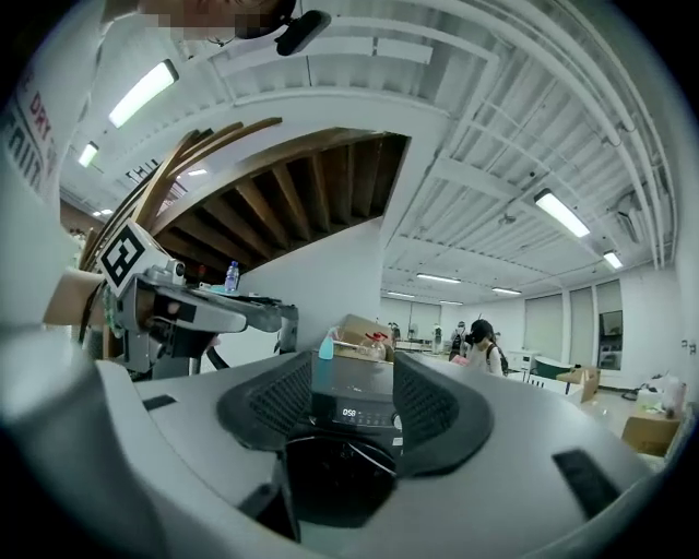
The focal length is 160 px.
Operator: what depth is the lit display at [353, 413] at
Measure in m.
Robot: Maybe 0.46 m.
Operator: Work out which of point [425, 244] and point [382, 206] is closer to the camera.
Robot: The nearer one is point [382, 206].
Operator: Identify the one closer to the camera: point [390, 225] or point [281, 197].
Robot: Point [281, 197] is nearer the lens.
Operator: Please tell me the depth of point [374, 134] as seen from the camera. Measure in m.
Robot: About 0.95 m from the camera.
